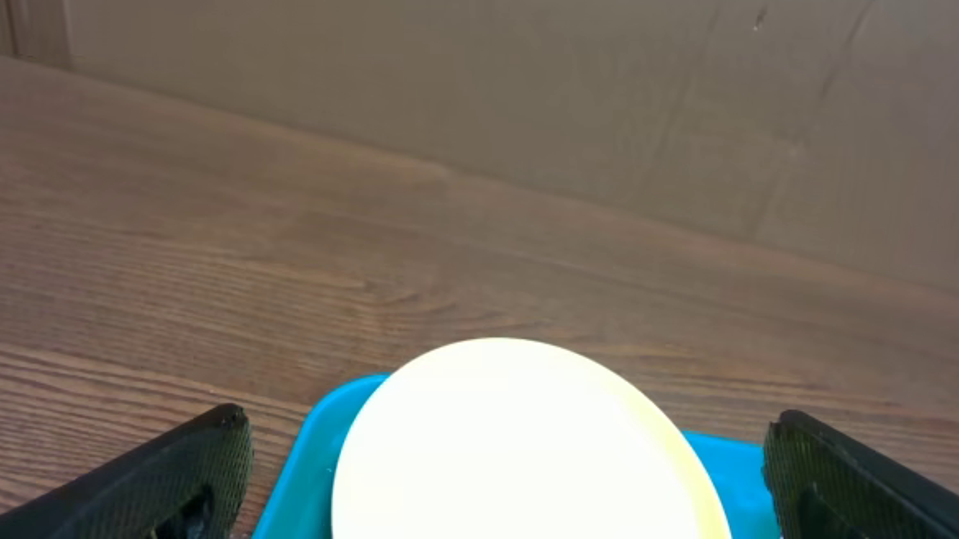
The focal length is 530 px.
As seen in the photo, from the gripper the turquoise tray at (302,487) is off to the left.
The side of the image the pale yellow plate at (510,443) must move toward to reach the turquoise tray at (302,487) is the left.
